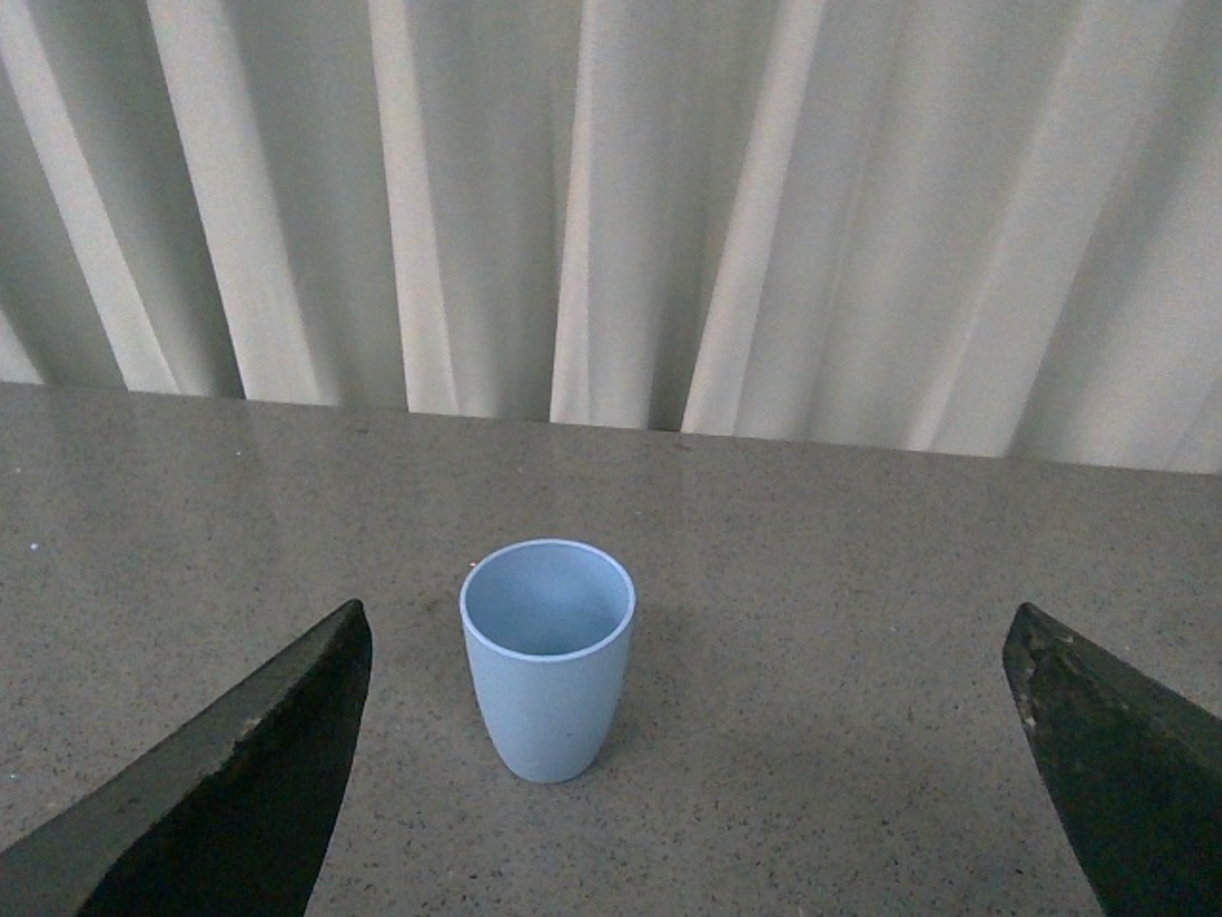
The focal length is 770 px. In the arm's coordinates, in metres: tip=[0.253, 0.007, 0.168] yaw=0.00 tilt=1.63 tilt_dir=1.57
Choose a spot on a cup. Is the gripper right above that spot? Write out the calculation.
Cup: pixel (548, 602)
Where the gripper would land: below the image
Gap right in the image ≈ -0.035 m
Gap up in the image ≈ 0.237 m
Image right, in the arm's axes = (cos(yaw), sin(yaw)) = (cos(0.00), sin(0.00)) = (1.000, 0.000)
Image up, in the arm's axes = (-sin(yaw), cos(yaw)) = (0.000, 1.000)
Move = gap right · image right + gap up · image up = -0.035 · (1.000, 0.000) + 0.237 · (0.000, 1.000) = (-0.035, 0.237) m
Target = tip + move = (0.253, 0.007) + (-0.035, 0.237) = (0.218, 0.244) m
Distance to move = √((-0.035)² + 0.237²) = 0.240 m
Lined up (within 0.02 m)? 0.240 ≥ 0.02, so no
